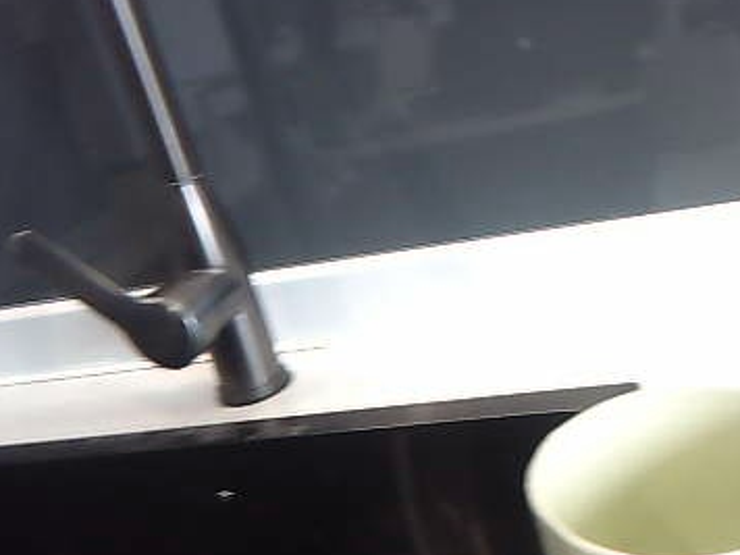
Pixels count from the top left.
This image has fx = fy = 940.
What's the depth to the spot at (159, 483) in mm? Just the number.
563
What's the depth to the spot at (689, 217) in mm? Just the number.
553
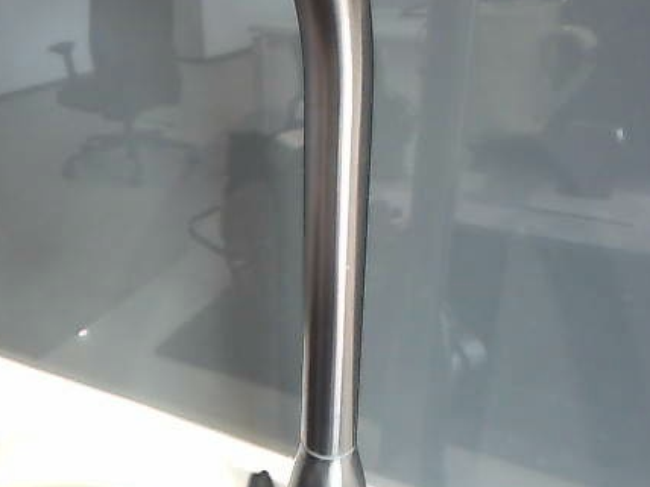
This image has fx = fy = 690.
What's the depth to the spot at (542, 298) in mm? Just the number.
314
What's the depth to the spot at (220, 237) in mm? Just the number.
375
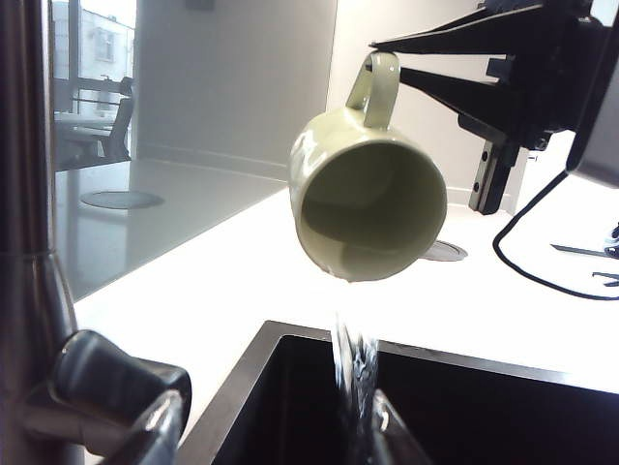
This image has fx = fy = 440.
What's the depth to the spot at (330, 100) in mm? Just the number.
1321
What's the depth to the spot at (102, 320) in mm? Just the number.
368
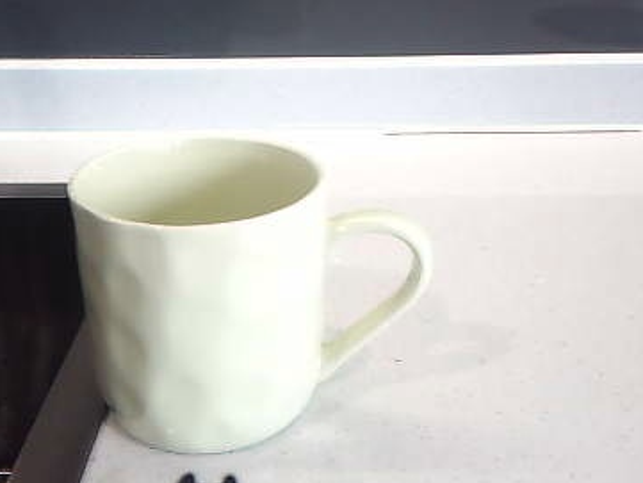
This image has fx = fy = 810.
What's the depth to the spot at (366, 188) in mm? Just the number.
508
What's the depth to the spot at (111, 462) in mm? Just the number.
279
